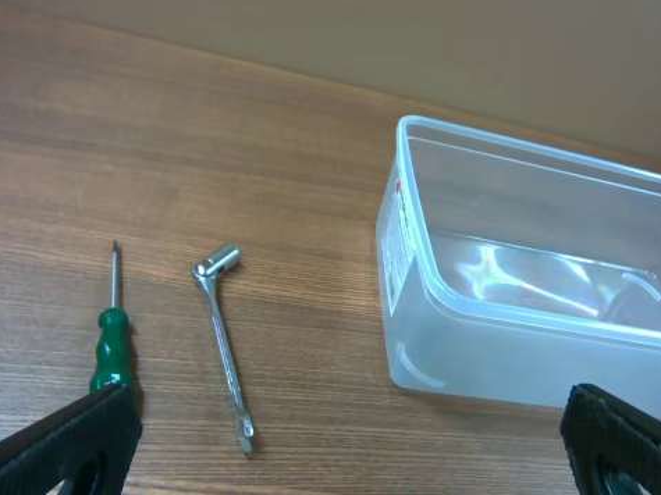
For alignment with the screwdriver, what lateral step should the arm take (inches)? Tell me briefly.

Approximately 5.0 inches to the left.

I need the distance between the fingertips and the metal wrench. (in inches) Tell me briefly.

Around 8.8 inches to the metal wrench.

